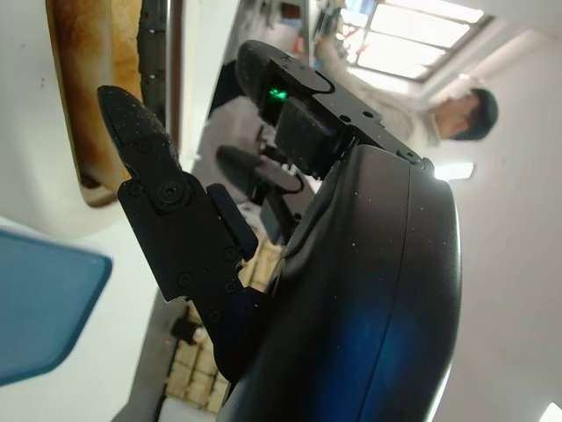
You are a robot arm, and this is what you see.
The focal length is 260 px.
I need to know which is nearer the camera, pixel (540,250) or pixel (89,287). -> The nearer one is pixel (89,287).
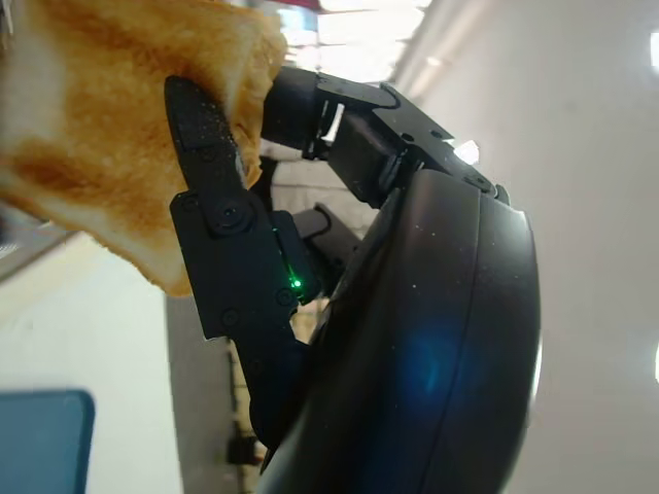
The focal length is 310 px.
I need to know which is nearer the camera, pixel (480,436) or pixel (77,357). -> The nearer one is pixel (480,436).
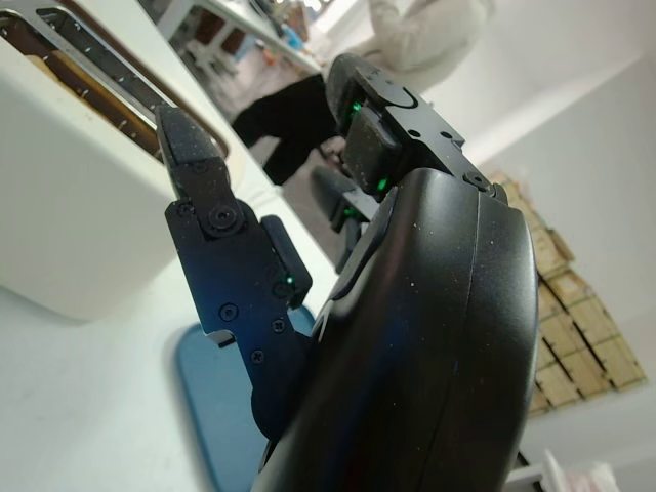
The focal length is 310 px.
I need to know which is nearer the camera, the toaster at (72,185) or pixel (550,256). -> The nearer one is the toaster at (72,185).
